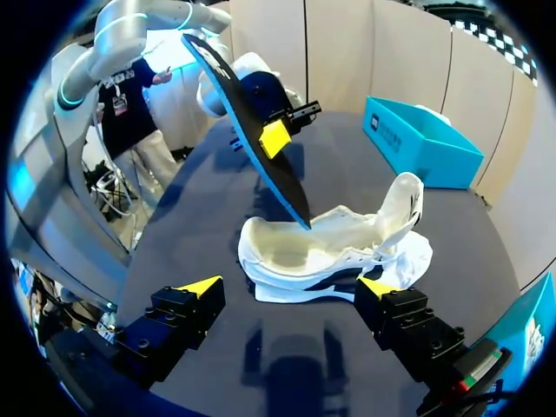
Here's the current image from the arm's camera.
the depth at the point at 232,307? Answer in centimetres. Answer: roughly 23.5 cm
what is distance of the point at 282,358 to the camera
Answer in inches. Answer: roughly 7.3 in
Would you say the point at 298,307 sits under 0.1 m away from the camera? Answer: no
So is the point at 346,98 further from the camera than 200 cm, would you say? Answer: no
